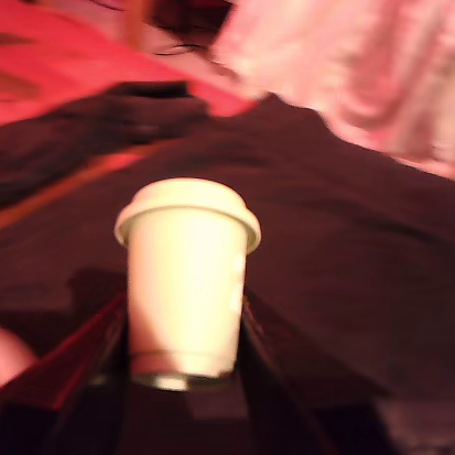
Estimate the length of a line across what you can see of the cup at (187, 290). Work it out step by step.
Actual size ≈ 4.5 cm
Opposite edges: (187, 179), (187, 389)
Size in pixels = 389 − 179 = 210 px
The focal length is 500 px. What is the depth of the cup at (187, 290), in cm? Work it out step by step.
Depth = focal length × actual size ÷ size in pixels = 500 × 4.5 ÷ 210 = 10.7 cm
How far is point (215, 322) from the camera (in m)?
0.102
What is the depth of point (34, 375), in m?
0.086
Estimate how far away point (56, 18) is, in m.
0.610
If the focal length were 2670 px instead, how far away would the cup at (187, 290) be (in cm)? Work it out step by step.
Depth = focal length × actual size ÷ size in pixels = 2670 × 4.5 ÷ 210 = 57.2 cm
